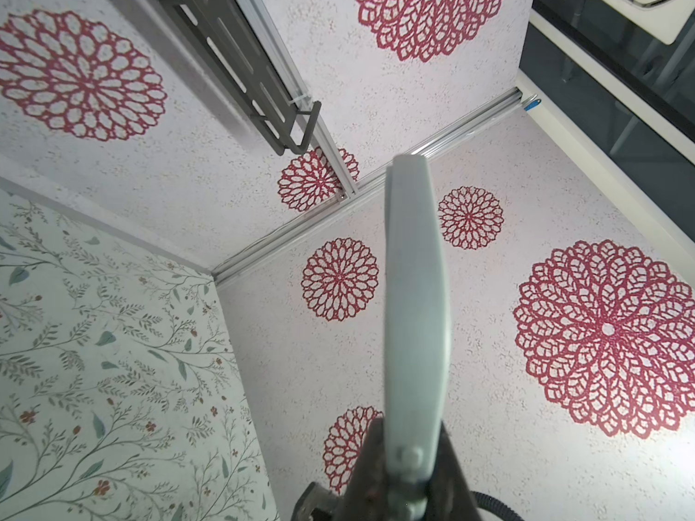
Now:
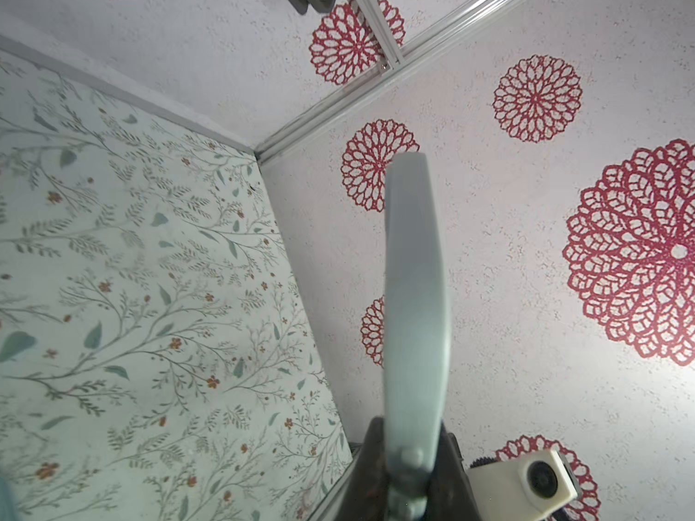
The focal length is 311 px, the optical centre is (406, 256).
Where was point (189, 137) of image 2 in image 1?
[150, 258]
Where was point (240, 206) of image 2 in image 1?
[194, 324]
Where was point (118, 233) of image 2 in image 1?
[57, 354]
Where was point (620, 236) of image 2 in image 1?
[559, 321]
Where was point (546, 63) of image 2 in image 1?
[472, 191]
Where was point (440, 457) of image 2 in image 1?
on the gripper
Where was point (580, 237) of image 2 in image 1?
[527, 326]
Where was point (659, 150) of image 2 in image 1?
[569, 249]
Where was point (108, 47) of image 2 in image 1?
[86, 179]
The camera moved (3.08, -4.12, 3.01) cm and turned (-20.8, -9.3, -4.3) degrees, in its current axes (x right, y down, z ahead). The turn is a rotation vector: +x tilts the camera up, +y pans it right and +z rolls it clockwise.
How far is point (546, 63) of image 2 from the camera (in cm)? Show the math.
In image 1: (472, 191)
Lens distortion: small, but non-square pixels can throw off triangulation
Depth ≈ 63.7 cm
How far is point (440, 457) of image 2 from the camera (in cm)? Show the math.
In image 1: it moves with the camera, so can't triangulate
Depth ≈ 7.6 cm
